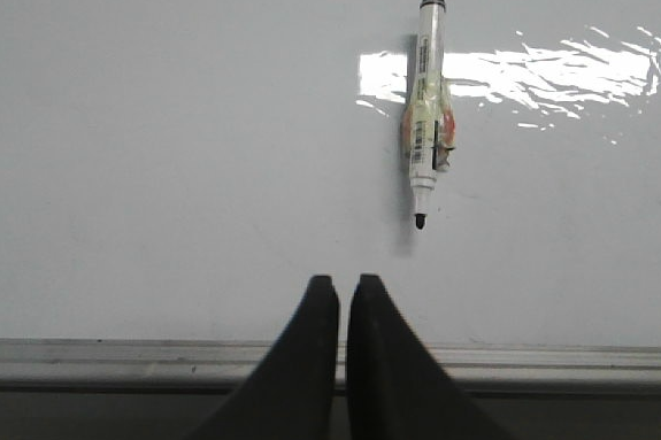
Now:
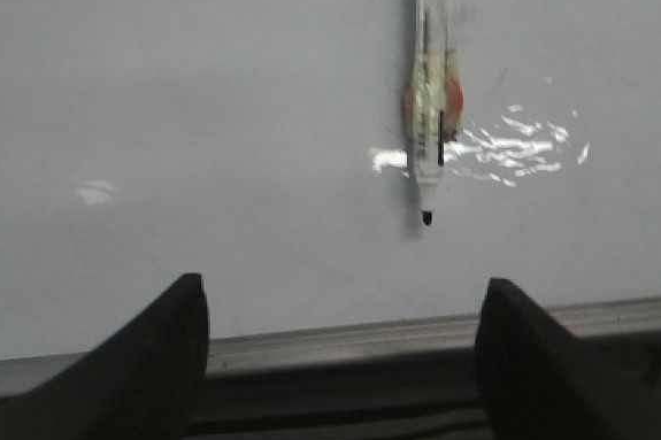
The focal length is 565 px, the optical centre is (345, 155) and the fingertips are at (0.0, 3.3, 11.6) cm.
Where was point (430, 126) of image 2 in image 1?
[427, 132]
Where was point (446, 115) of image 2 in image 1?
[441, 128]
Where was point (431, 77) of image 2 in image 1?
[428, 90]
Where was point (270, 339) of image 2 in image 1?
[247, 347]
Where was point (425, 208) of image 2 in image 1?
[419, 211]
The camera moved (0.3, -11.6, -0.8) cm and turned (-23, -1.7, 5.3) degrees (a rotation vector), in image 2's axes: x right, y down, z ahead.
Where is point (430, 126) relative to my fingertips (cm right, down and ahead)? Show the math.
Match in image 1: (427, 132)
Lens distortion: small
With the camera's turn undone = (427, 132) rotated by (23, 1.7, -5.3) degrees = (440, -123)
Disparity in y = -123 − 126 = -249 px
Pixels from centre = -123 − 155 = -278 px
Depth = (focal length × move down − pixels from centre × move ahead) ÷ disparity = (565 × (-11.6) − (-278) × (-0.8)) ÷ (-249) = (-6554 − 222.4) ÷ (-249) = -6776.4 ÷ (-249) = 27.2 cm
Right of the camera = (x − centre x) × depth ÷ focal length = (430 − 345) × 27.2 ÷ 565 = 4.1 cm
Down from the camera = (y − centre y) × depth ÷ focal length = (126 − 155) × 27.2 ÷ 565 = -1.4 cm
Offset = (right, down, depth) − fingertips = (4.1, -1.4, 27.2) − (0.0, 3.3, 11.6) = (4.1, -4.7, 15.6) cm
Between the fingers? no
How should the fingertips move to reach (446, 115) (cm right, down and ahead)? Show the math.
Match in image 1: (441, 128)
Lens distortion: small
With the camera's turn undone = (441, 128) rotated by (23, 1.7, -5.3) degrees = (456, -129)
Disparity in y = -129 − 115 = -244 px
Pixels from centre = -129 − 155 = -284 px
Depth = (focal length × move down − pixels from centre × move ahead) ÷ disparity = (565 × (-11.6) − (-284) × (-0.8)) ÷ (-244) = (-6554 − 227.2) ÷ (-244) = -6781.2 ÷ (-244) = 27.8 cm
Right of the camera = (x − centre x) × depth ÷ focal length = (446 − 345) × 27.8 ÷ 565 = 5.0 cm
Down from the camera = (y − centre y) × depth ÷ focal length = (115 − 155) × 27.8 ÷ 565 = -2.0 cm
Offset = (right, down, depth) − fingertips = (5.0, -2.0, 27.8) − (0.0, 3.3, 11.6) = (5.0, -5.3, 16.2) cm
Between the fingers? no
